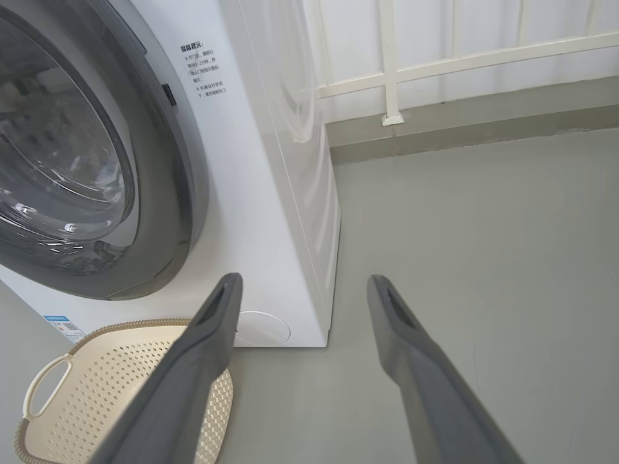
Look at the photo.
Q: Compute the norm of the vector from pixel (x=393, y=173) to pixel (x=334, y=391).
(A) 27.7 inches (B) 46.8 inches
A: (A)
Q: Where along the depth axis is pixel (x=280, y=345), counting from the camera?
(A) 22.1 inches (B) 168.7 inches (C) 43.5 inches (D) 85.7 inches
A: (A)
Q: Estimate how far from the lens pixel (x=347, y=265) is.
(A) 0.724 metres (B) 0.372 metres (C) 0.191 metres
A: (A)
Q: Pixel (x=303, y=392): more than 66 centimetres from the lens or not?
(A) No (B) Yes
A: (A)
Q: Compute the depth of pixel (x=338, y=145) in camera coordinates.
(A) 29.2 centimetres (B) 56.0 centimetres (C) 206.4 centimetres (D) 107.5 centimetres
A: (D)
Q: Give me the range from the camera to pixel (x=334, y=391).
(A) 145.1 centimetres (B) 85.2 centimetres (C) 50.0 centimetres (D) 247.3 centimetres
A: (C)
